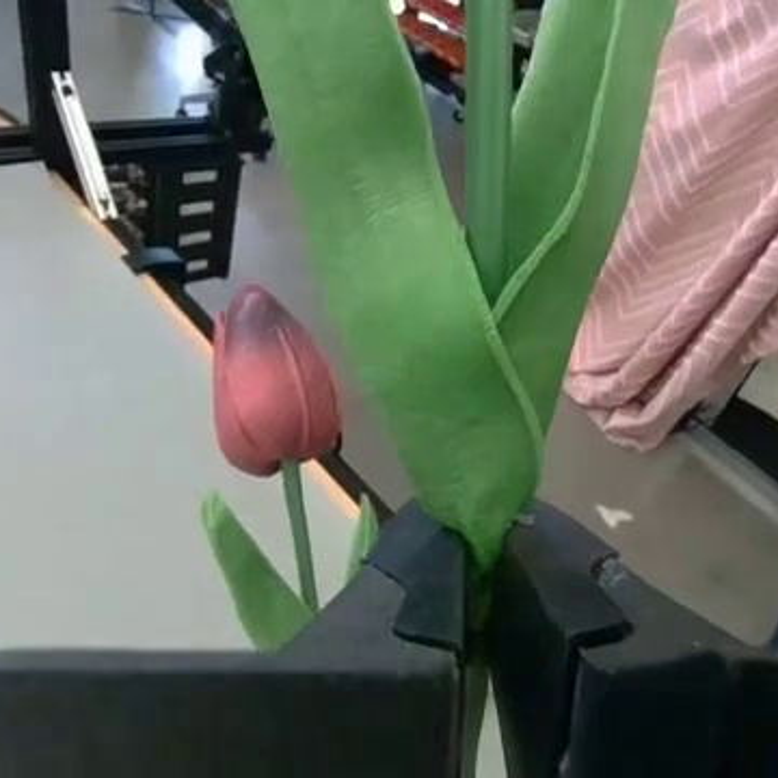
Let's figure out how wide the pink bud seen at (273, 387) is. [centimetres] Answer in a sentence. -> The pink bud seen at (273, 387) measures 2.9 centimetres across.
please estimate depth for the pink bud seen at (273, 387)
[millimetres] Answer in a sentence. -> Relative to the camera, the pink bud seen at (273, 387) sits at a depth of 165 millimetres.
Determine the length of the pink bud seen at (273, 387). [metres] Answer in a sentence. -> Lengthwise, the pink bud seen at (273, 387) comes in at around 0.044 metres.
